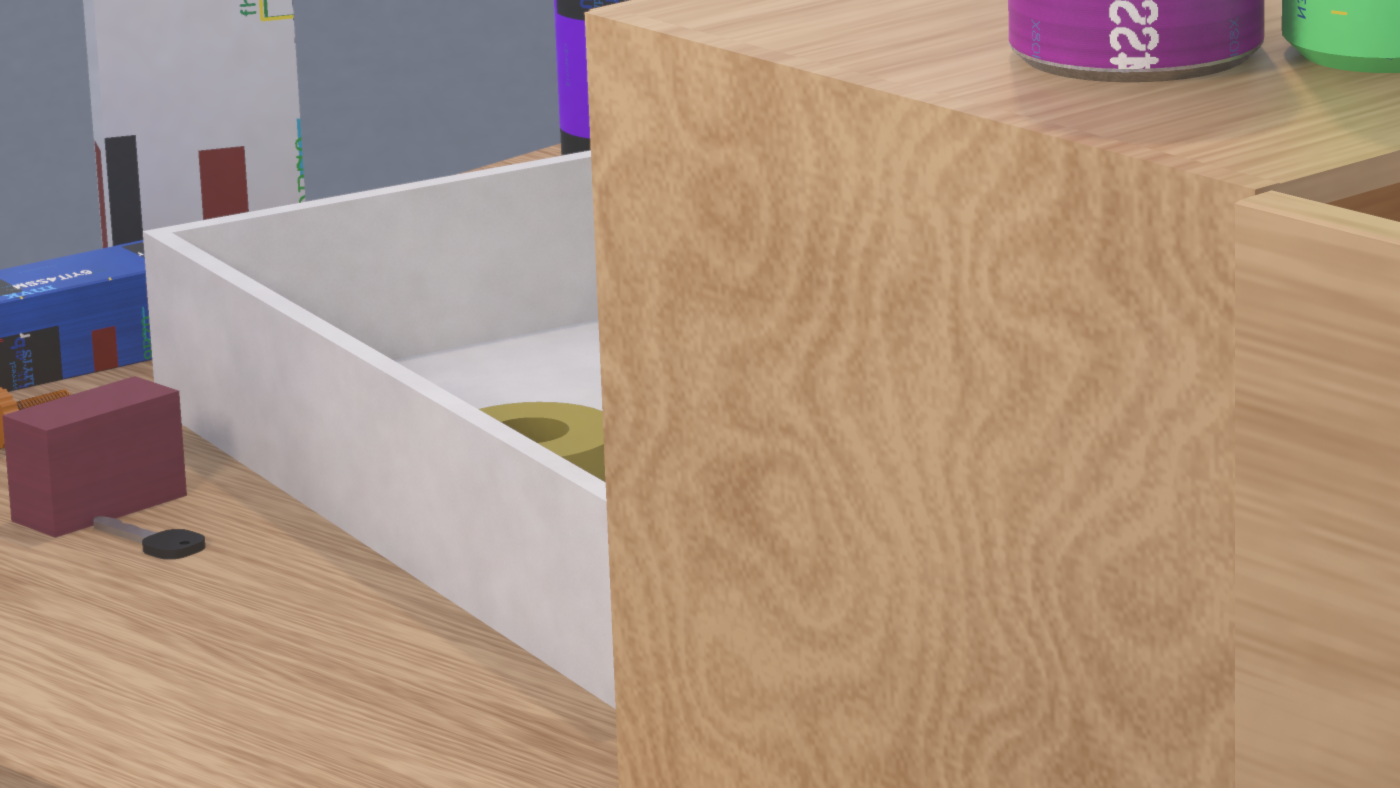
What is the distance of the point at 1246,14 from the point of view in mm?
1368

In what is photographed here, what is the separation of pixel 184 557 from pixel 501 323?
10.74 inches

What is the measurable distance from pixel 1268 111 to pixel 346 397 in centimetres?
54.5

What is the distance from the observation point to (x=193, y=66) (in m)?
2.06

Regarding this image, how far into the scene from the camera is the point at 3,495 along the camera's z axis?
73.28 inches

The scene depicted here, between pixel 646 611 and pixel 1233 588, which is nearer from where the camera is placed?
pixel 1233 588

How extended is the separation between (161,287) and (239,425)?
8.1cm

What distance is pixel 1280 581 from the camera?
4.150 feet

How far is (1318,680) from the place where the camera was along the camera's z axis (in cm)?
126.3

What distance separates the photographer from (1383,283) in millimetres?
1212

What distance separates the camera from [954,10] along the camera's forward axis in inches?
57.19

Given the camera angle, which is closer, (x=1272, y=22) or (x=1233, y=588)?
(x=1233, y=588)

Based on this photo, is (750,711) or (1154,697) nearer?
(1154,697)

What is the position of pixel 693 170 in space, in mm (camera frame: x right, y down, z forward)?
(-2, -67, 1440)

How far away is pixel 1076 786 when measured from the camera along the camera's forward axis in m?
1.36

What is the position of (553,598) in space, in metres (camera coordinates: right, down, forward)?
(-0.051, 0.071, 1.655)

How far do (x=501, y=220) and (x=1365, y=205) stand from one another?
1.433ft
